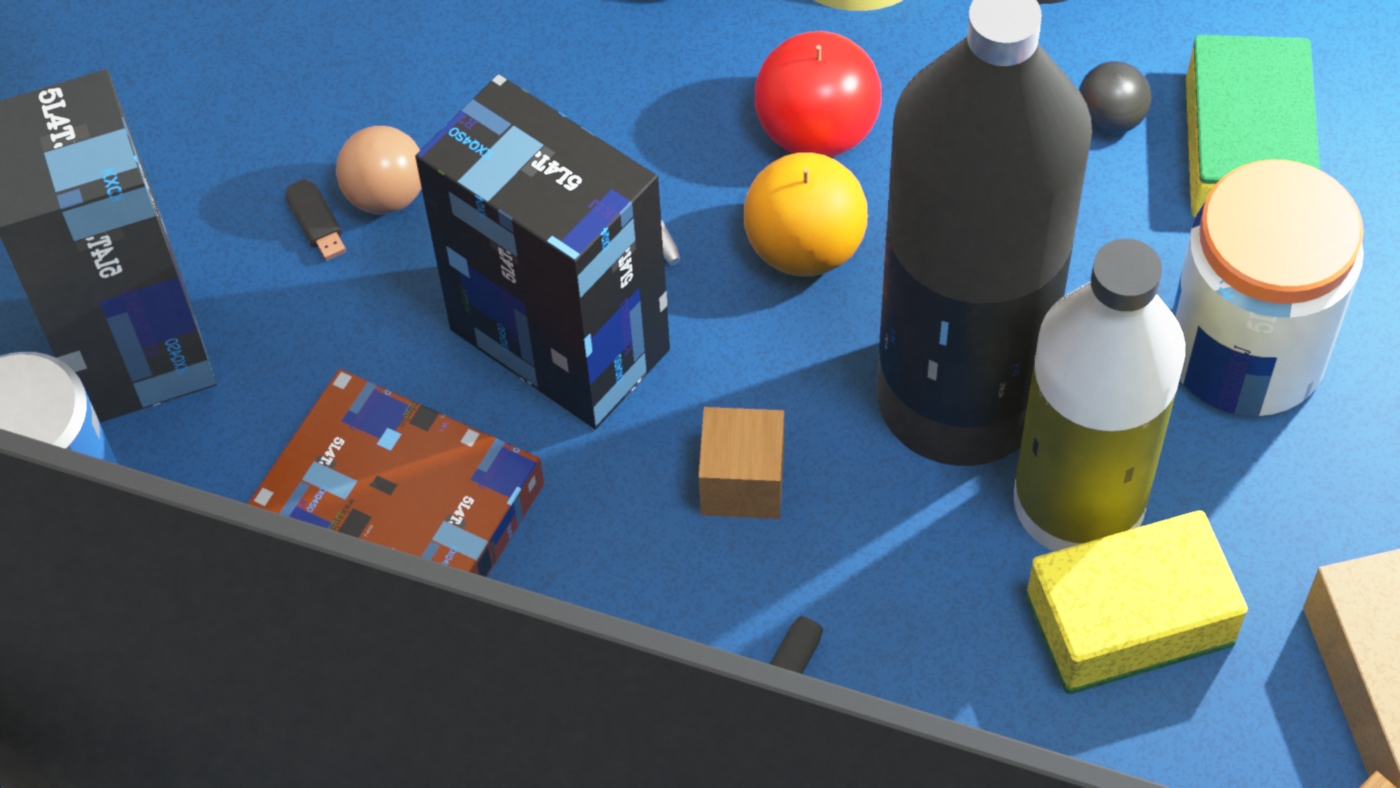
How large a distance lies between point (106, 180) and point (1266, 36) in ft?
2.154

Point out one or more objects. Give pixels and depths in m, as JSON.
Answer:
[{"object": "bottle", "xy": [977, 235], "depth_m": 1.166}, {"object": "ball", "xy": [379, 170], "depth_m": 1.398}]

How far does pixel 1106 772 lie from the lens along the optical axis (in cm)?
77.1

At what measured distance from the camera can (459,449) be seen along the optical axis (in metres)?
1.326

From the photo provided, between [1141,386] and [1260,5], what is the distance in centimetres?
39.5

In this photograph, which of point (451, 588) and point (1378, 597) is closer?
point (451, 588)

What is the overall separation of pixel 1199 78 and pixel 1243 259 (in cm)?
19.0

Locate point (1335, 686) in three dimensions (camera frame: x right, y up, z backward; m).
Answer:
(0.308, -0.142, -1.275)

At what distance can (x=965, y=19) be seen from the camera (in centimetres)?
149.3

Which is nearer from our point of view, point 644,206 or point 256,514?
point 256,514

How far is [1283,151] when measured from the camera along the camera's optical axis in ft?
4.574

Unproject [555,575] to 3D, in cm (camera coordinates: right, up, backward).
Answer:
(-7.3, -9.1, -132.1)

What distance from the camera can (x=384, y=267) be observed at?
141.8 cm

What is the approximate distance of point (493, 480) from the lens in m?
1.317

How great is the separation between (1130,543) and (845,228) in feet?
0.743

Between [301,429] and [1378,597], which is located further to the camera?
[301,429]

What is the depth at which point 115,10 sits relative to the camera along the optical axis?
1.513 metres

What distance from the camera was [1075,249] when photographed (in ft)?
4.633
